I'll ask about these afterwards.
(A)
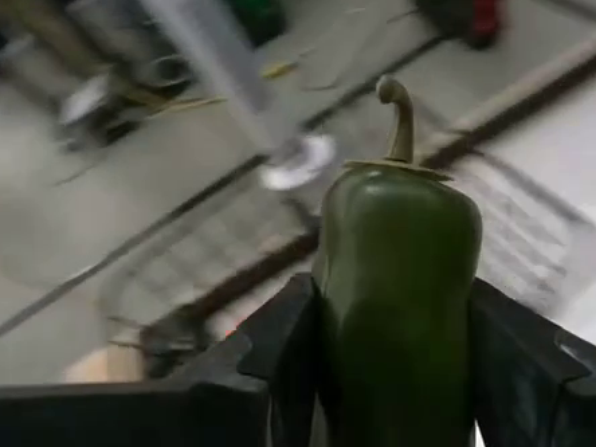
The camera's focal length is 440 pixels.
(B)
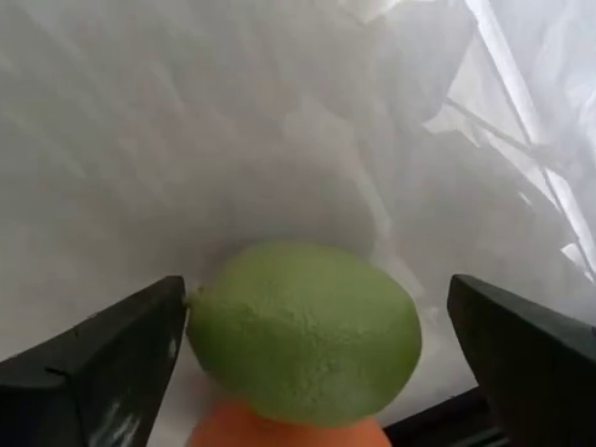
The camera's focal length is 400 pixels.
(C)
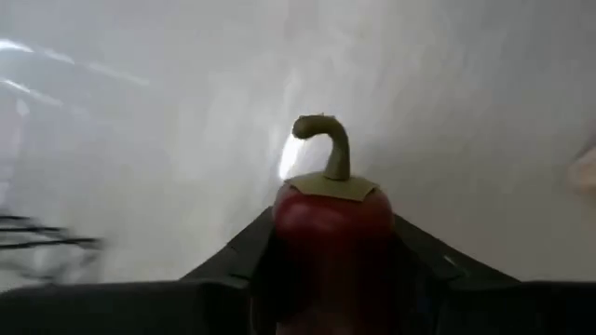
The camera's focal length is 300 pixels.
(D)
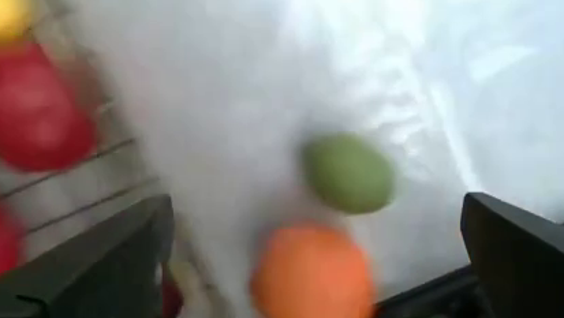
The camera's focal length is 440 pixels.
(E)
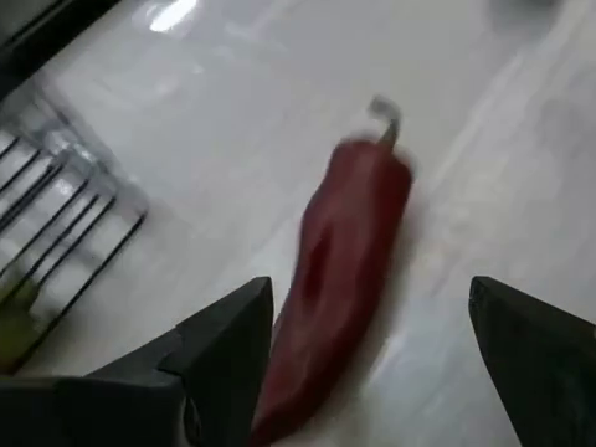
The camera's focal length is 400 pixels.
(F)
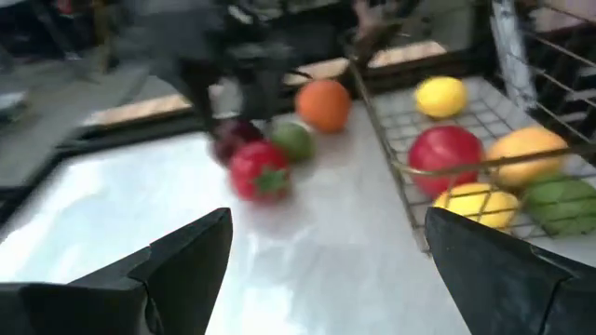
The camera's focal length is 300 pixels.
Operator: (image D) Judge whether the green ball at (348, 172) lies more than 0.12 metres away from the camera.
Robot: Yes.
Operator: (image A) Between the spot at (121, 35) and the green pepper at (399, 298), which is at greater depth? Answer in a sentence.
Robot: As for the spot at (121, 35) and the green pepper at (399, 298), the farther away is the spot at (121, 35).
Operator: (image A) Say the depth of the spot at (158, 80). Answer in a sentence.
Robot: Seen from the camera, the spot at (158, 80) lies at a depth of 2.65 metres.
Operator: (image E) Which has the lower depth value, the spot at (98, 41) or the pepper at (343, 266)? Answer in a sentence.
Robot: Of the two, the spot at (98, 41) and the pepper at (343, 266), the one nearest the camera is the pepper at (343, 266).
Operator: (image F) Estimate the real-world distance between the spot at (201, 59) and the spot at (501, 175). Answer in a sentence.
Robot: The real-world distance between the spot at (201, 59) and the spot at (501, 175) is approximately 0.28 metres.
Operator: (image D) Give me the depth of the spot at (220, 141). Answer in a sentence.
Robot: The z-distance from the camera to the spot at (220, 141) is 0.28 metres.
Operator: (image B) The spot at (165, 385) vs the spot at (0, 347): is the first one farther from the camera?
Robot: No.
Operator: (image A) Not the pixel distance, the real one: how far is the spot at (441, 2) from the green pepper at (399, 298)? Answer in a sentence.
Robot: A straight line from the spot at (441, 2) to the green pepper at (399, 298) would be 1.98 metres long.
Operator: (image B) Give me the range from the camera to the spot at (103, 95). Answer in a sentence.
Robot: Along the camera's viewing axis, the spot at (103, 95) is 0.08 metres out.
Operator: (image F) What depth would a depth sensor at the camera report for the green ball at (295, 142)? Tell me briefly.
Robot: The green ball at (295, 142) sits 0.38 metres from the camera.
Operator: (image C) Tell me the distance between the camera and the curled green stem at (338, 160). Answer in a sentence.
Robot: In camera coordinates, the curled green stem at (338, 160) has a depth of 0.09 metres.
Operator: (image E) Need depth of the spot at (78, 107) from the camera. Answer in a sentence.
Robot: The z-distance from the camera to the spot at (78, 107) is 0.29 metres.
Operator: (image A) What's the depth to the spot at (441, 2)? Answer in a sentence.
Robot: From the look of it, the spot at (441, 2) is 1.73 metres from the camera.
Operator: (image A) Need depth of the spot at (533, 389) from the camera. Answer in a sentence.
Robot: From the lens, the spot at (533, 389) is about 0.06 metres away.
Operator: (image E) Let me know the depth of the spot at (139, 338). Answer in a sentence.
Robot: The estimated depth of the spot at (139, 338) from the camera is 0.19 metres.
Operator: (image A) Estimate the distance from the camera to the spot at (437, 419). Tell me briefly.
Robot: The depth of the spot at (437, 419) is 0.08 metres.
